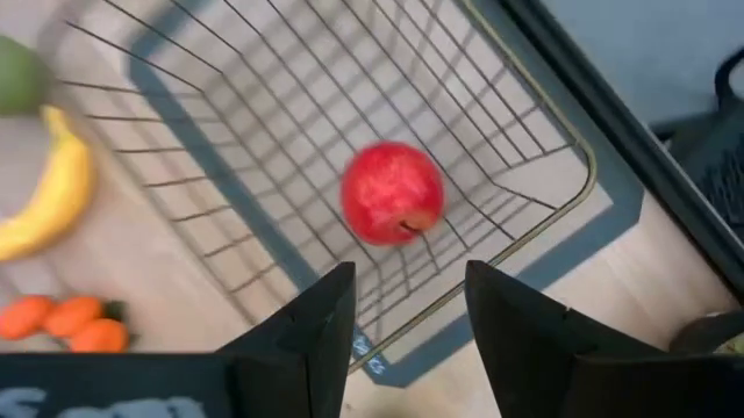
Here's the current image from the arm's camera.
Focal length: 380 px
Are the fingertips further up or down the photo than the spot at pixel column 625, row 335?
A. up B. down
A

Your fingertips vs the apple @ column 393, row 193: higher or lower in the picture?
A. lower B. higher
A

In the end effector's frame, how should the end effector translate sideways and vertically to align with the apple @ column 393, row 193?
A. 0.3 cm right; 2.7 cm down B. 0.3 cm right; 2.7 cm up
A

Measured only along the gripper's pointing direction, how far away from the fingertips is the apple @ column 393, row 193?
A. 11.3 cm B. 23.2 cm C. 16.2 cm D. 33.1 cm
C

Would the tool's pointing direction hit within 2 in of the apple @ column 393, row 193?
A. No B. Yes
B

